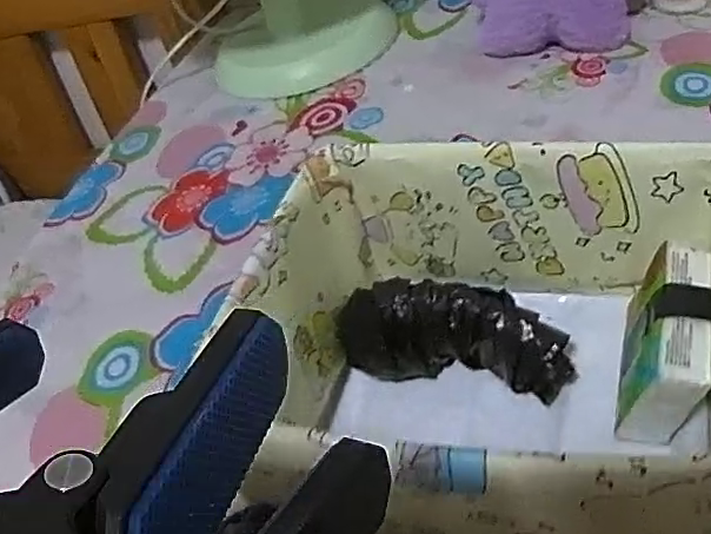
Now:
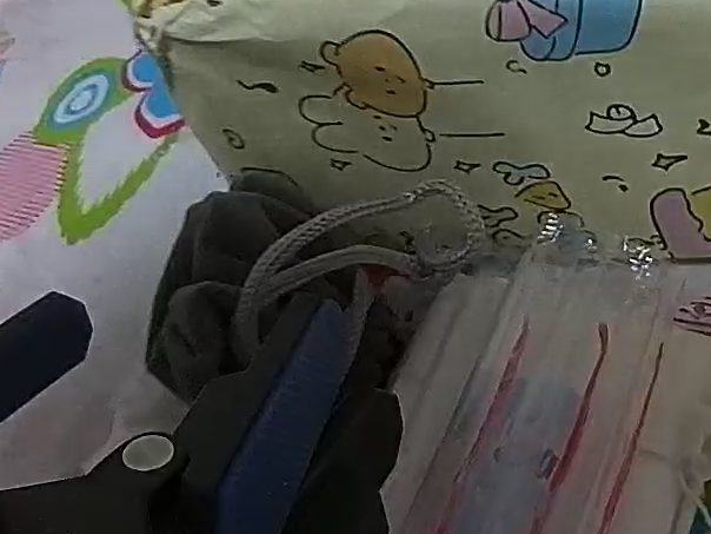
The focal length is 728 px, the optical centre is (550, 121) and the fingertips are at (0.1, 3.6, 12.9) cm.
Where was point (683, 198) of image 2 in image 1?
out of view
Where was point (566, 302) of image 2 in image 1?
out of view
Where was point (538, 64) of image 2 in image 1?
[430, 495]
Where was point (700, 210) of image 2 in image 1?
out of view
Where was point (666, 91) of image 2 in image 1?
[512, 511]
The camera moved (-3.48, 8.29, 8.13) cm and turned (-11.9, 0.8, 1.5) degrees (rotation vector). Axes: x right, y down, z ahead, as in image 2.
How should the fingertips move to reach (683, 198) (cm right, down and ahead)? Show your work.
In image 1: out of view, so can't triangulate
Depth by eye ≈ 16.8 cm
Right of the camera = (x - centre x) · depth / focal length = (683 - 550) · 16.8 / 728 = 3.1 cm
Down from the camera = (y - centre y) · depth / focal length = (198 - 121) · 16.8 / 728 = 1.8 cm
Offset = (right, down, depth) - fingertips = (3.1, 1.8, 16.8) - (0.1, 3.6, 12.9) = (3.0, -1.8, 3.9) cm
Between the fingers? no
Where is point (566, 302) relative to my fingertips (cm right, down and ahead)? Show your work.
In image 1: out of view, so can't triangulate
Depth by eye ≈ 13.4 cm
Right of the camera = (x - centre x) · depth / focal length = (566 - 550) · 13.4 / 728 = 0.3 cm
Down from the camera = (y - centre y) · depth / focal length = (302 - 121) · 13.4 / 728 = 3.3 cm
Offset = (right, down, depth) - fingertips = (0.3, 3.3, 13.4) - (0.1, 3.6, 12.9) = (0.2, -0.3, 0.5) cm
Between the fingers? maybe
